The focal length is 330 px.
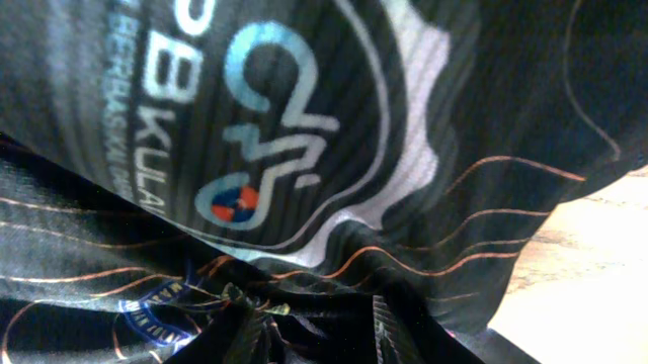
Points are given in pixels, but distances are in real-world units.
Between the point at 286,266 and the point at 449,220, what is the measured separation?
4.1 centimetres

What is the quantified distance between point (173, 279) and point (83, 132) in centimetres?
3.9

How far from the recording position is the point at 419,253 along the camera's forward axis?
0.082 m

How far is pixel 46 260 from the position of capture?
0.232 feet

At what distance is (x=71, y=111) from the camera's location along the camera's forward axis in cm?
5.4

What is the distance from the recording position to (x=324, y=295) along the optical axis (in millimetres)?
87

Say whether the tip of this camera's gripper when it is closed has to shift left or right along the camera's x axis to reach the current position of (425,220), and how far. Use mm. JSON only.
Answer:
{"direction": "right", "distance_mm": 25}

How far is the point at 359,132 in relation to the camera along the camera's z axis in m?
0.063

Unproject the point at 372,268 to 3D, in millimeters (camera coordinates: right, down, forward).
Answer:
(13, 22, 81)

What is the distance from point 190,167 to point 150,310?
0.050 meters

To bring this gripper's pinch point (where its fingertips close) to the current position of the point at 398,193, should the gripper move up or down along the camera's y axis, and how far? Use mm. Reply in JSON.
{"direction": "up", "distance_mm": 32}

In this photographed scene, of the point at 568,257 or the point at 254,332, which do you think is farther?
the point at 568,257

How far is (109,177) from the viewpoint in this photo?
0.062 metres

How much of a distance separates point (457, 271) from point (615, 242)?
0.050 m

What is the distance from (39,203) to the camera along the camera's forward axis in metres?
0.065

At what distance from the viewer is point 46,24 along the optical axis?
0.047 meters

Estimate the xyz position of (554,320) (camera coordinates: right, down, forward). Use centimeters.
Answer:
(8.1, 4.8, 11.3)

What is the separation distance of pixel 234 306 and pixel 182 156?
0.035 m

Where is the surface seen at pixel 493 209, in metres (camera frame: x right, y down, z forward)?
(0.043, 0.007, 0.082)

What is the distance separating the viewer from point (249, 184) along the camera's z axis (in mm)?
65

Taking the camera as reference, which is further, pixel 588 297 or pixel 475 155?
pixel 588 297

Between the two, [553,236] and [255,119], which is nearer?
[255,119]

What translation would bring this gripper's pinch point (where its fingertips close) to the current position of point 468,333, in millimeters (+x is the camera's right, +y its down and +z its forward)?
(50, 17, 15)

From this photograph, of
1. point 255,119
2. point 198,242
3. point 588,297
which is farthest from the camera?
point 588,297

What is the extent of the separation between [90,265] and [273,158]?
1.97 inches

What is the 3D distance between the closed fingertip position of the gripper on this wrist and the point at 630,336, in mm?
115

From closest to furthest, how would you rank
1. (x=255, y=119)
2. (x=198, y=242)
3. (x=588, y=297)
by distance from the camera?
(x=255, y=119), (x=198, y=242), (x=588, y=297)
